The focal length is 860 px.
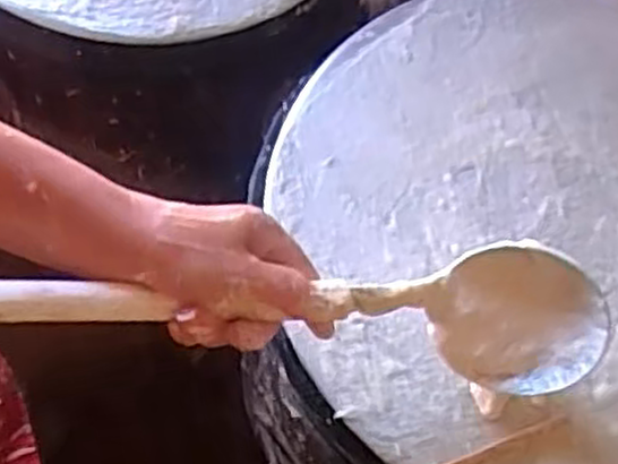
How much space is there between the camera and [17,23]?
2.038ft

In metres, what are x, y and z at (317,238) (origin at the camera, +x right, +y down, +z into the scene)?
(0.005, 0.004, 0.566)

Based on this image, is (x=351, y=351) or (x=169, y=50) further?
(x=169, y=50)

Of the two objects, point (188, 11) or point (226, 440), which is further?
point (226, 440)

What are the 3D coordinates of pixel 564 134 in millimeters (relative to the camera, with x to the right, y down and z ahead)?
(172, -65, 612)

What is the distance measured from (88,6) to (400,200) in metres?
0.260

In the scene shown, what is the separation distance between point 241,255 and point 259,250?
20mm

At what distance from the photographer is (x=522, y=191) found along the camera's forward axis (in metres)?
0.590

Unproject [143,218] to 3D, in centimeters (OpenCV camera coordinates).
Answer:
(-7.8, -0.6, 39.7)

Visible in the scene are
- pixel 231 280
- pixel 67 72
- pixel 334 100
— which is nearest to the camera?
pixel 231 280

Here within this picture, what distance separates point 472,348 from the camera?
0.504 metres

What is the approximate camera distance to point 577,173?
23.66 inches

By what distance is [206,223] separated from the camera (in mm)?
414

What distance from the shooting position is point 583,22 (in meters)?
0.652

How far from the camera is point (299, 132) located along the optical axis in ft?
1.945

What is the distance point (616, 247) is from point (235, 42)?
0.296m

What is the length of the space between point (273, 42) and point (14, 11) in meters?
0.189

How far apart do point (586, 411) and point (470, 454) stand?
8.3 centimetres

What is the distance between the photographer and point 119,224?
393mm

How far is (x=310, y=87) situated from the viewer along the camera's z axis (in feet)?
2.006

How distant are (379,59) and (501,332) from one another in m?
0.220

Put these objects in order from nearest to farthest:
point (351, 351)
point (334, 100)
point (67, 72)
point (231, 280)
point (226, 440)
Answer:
point (231, 280)
point (351, 351)
point (334, 100)
point (67, 72)
point (226, 440)

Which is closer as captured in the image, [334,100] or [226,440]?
[334,100]
